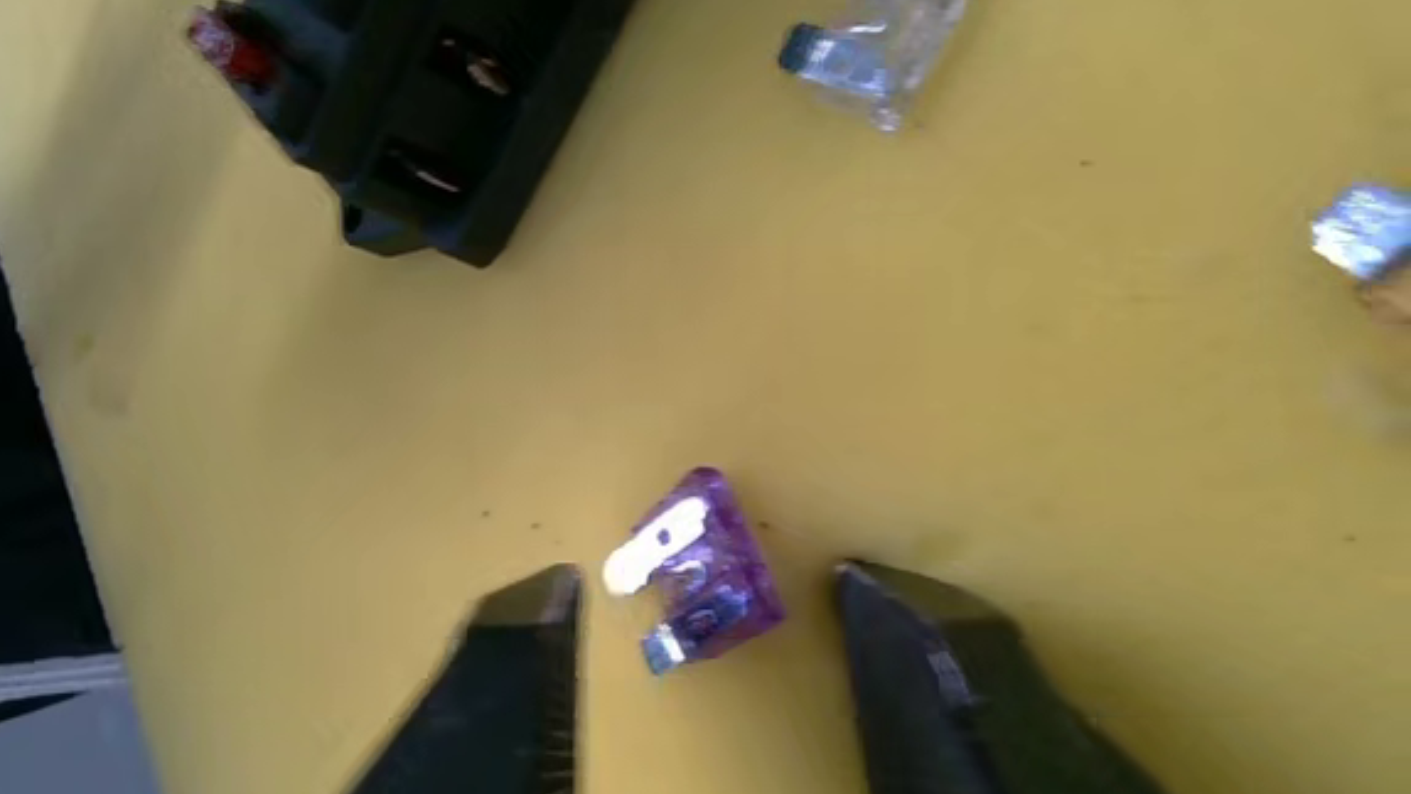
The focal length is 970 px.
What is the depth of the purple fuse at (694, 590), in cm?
11.1
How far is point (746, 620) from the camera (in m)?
0.097
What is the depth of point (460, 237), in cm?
13.1
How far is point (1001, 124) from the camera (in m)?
0.090
